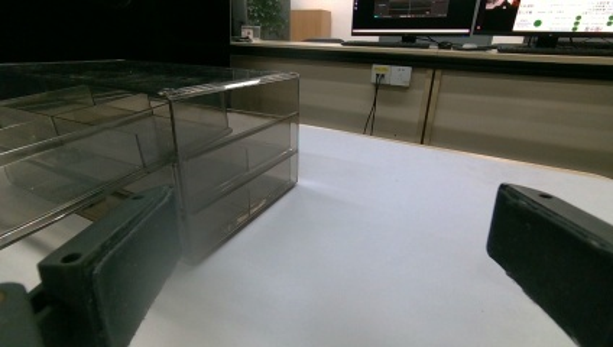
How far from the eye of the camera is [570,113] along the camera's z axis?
0.78 metres

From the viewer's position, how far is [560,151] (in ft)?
2.67

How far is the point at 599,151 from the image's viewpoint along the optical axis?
783 millimetres

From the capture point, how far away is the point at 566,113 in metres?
0.79

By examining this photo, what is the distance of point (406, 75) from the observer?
914mm

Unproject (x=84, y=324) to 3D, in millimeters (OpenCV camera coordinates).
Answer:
(-38, 26, 54)

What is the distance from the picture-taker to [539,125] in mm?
814

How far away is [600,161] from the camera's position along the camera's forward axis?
2.596 ft

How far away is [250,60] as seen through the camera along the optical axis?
1.19m

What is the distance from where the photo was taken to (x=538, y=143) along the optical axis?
830 mm
